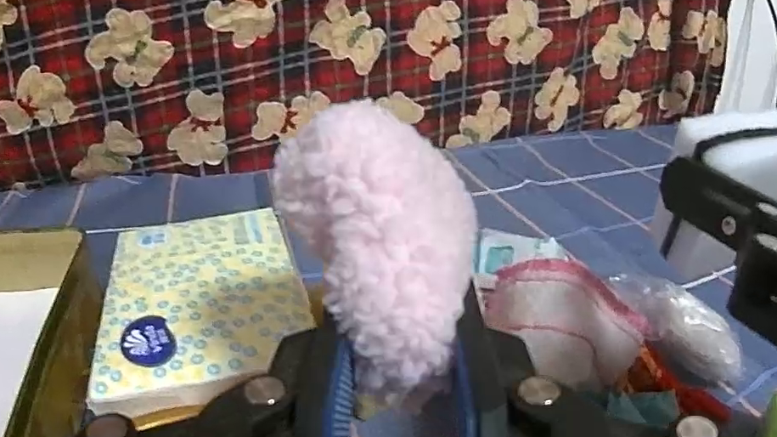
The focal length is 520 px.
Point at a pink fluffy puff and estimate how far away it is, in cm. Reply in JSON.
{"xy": [381, 207], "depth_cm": 9.9}
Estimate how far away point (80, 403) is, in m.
0.186
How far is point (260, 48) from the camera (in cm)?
43.7
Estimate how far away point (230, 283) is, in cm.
20.8
